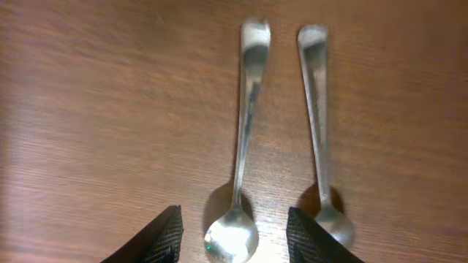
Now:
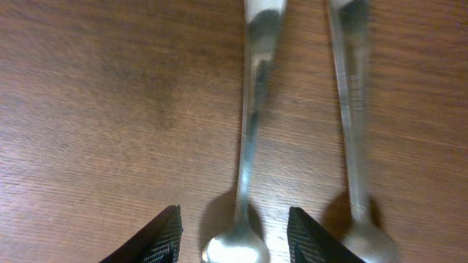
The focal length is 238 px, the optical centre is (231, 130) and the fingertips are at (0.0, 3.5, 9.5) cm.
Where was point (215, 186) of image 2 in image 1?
[217, 180]
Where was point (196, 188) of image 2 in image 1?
[202, 181]
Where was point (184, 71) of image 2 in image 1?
[196, 93]
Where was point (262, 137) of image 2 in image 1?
[253, 143]
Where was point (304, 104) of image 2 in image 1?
[283, 118]
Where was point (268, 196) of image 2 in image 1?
[256, 187]
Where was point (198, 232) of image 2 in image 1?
[203, 216]
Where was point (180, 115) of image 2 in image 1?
[191, 125]
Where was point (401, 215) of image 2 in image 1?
[357, 203]
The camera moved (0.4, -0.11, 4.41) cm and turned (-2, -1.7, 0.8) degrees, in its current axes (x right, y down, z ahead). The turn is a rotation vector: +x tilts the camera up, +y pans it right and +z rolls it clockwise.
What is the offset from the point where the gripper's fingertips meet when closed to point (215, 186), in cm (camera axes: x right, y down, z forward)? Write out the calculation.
Same point in image 1: (217, 180)
Lens distortion: small
Without the rotation = (217, 180) rotated by (2, 1.7, -0.8) degrees = (225, 171)
Shift in y = 171 − 186 = -15 px
Pixels from centre = 171 − 130 = 41 px
Depth = (focal length × move down − pixels from centre × move ahead) ÷ shift = (238 × (-0.11) − 41 × 4.41) ÷ (-15) = (-26.18 − 180.81) ÷ (-15) = -206.99 ÷ (-15) = 13.8 cm
Right of the camera = (x − centre x) × depth ÷ focal length = (215 − 231) × 13.8 ÷ 238 = -0.9 cm
Down from the camera = (y − centre y) × depth ÷ focal length = (186 − 130) × 13.8 ÷ 238 = 3.2 cm
Offset = (right, down, depth) − fingertips = (-0.9, 3.2, 13.8) − (0.0, 3.5, 9.5) = (-0.9, -0.3, 4.3) cm
Between the fingers? no
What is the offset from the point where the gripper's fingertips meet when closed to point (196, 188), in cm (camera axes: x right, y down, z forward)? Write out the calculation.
Same point in image 1: (202, 181)
Lens distortion: small
Without the rotation = (202, 181) rotated by (2, 1.7, -0.8) degrees = (210, 173)
Shift in y = 173 − 188 = -15 px
Pixels from centre = 173 − 130 = 43 px
Depth = (focal length × move down − pixels from centre × move ahead) ÷ shift = (238 × (-0.11) − 43 × 4.41) ÷ (-15) = (-26.18 − 189.63) ÷ (-15) = -215.81 ÷ (-15) = 14.4 cm
Right of the camera = (x − centre x) × depth ÷ focal length = (196 − 231) × 14.4 ÷ 238 = -2.1 cm
Down from the camera = (y − centre y) × depth ÷ focal length = (188 − 130) × 14.4 ÷ 238 = 3.5 cm
Offset = (right, down, depth) − fingertips = (-2.1, 3.5, 14.4) − (0.0, 3.5, 9.5) = (-2.1, 0.0, 4.9) cm
Between the fingers? no
